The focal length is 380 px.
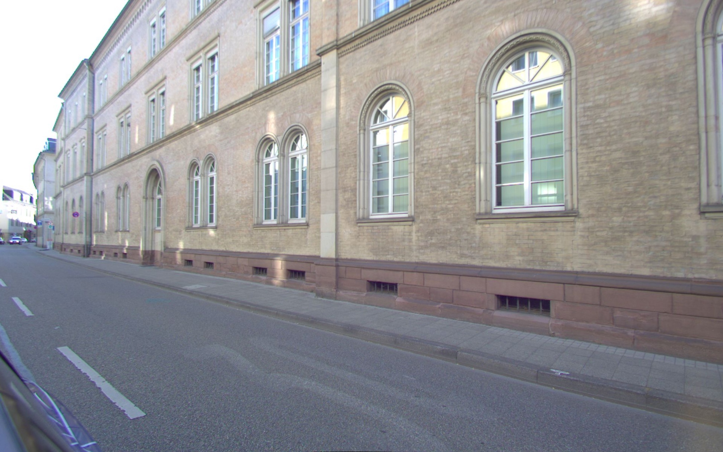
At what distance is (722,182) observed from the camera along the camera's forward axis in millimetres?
4372

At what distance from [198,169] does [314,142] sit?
26.0ft

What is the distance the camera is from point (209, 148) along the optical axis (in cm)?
1436

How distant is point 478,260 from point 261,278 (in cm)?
706

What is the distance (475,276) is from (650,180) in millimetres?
2735

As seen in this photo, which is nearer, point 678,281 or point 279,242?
point 678,281

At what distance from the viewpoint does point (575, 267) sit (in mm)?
5422

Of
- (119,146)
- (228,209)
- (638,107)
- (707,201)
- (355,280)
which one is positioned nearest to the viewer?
(707,201)

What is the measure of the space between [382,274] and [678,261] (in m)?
4.69

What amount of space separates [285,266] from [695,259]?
868cm

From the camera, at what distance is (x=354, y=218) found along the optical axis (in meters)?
8.46

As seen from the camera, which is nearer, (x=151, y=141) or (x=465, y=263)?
(x=465, y=263)

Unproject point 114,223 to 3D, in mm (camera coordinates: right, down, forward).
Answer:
(-14983, -41, 23315)

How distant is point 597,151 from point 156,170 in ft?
60.8

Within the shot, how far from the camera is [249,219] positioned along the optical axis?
1225cm

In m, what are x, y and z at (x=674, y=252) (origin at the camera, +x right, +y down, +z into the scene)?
(3.96, 0.33, 4.67)

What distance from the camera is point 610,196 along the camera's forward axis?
5139 millimetres

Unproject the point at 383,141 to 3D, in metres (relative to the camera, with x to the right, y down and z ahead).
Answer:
(0.64, -1.92, 8.88)

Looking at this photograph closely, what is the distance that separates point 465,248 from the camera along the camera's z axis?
261 inches

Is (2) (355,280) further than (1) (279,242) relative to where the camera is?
No

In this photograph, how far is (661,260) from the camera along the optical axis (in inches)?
187

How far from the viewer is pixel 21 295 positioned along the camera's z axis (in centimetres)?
962

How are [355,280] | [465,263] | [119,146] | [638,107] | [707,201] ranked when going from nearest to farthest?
[707,201], [638,107], [465,263], [355,280], [119,146]
